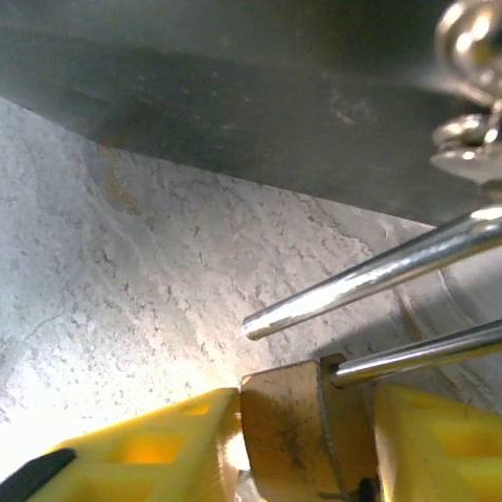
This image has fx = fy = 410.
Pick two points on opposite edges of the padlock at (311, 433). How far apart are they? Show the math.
Physical size: about 2.7 cm
Opposite edges: (245, 447), (371, 421)
Size in pixels = sqrt((371 - 245)^2 + (447 - 421)^2) = 129 px
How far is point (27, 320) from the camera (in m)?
0.123
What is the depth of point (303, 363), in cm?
7.9
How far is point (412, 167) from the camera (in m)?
0.064
